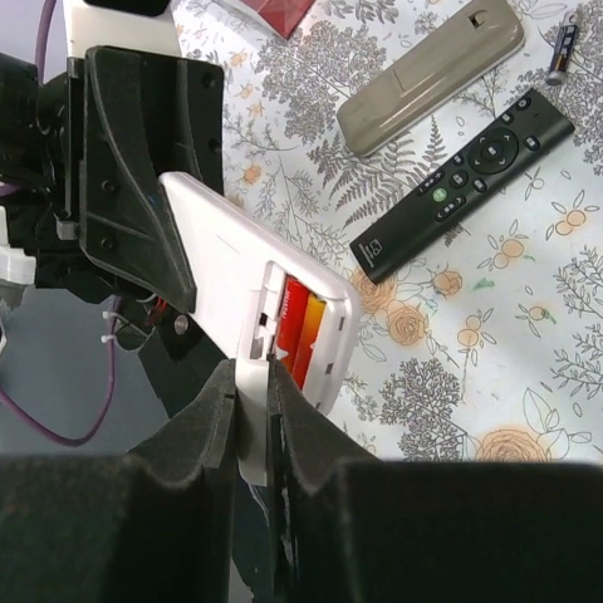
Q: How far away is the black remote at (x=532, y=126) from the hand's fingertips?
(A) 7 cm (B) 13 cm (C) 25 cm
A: (C) 25 cm
